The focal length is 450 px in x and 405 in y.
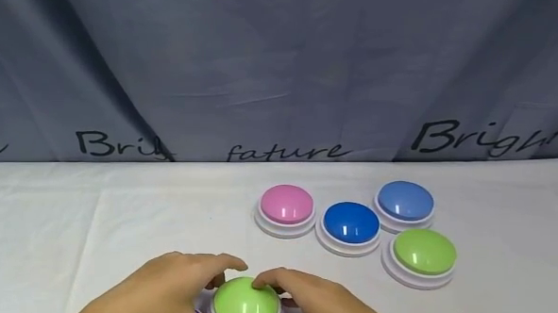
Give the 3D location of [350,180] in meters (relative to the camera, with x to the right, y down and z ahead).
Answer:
(0.104, 0.041, 0.689)

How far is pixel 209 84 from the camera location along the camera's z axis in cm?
60.0

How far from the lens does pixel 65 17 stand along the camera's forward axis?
19.45 inches

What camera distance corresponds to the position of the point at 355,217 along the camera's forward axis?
0.636 meters

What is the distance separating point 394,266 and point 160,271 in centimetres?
30.8

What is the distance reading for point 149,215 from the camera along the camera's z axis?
62.2 cm

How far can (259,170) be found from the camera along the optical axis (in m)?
0.712

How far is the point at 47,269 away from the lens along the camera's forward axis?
1.769 feet

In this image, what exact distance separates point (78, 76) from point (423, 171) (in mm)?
522

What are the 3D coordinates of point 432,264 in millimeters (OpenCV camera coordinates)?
(189, 150, 582)

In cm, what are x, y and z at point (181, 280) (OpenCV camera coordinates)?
(-9.3, 13.3, 41.5)

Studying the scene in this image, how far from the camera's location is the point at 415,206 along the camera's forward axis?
64.6cm

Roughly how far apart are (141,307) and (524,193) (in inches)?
22.42

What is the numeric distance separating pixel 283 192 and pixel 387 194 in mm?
142

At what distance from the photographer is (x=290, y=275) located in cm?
45.4

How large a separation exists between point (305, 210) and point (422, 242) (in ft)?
0.502

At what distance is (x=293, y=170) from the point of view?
0.708m
